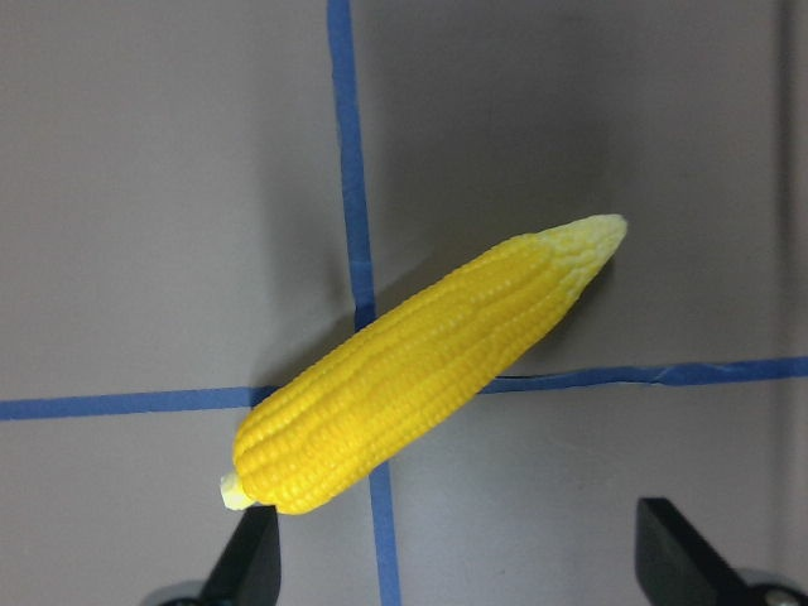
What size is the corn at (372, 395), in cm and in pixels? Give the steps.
Actual span ≈ 19.8 cm
Edge pixels: (225, 502), (620, 217)
Span in pixels = √((620 - 225)² + (502 - 217)²) = 487 px
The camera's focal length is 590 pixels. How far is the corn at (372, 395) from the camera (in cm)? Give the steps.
Depth = focal length · actual span / span in pixels = 590 · 19.8 / 487 = 24.0 cm
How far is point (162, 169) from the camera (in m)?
0.254
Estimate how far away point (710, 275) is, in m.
0.261
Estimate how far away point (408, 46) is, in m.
0.243
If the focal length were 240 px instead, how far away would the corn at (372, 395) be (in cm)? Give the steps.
Depth = focal length · actual span / span in pixels = 240 · 19.8 / 487 = 9.8 cm
